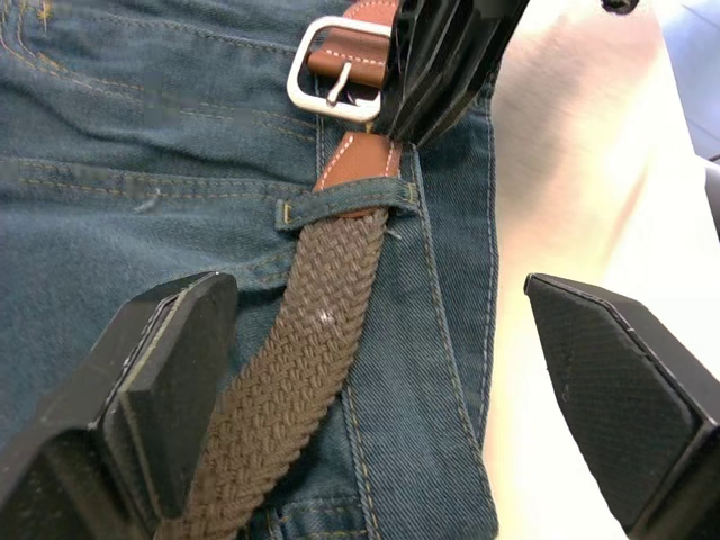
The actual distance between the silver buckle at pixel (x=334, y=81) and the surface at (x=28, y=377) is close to 14 cm.
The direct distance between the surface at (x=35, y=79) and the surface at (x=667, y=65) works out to 31 cm.
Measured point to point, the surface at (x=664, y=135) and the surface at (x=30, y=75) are 29 cm apart.
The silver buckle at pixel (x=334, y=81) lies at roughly 17 cm from the camera.
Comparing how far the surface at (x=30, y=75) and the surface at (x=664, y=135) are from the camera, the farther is the surface at (x=664, y=135).
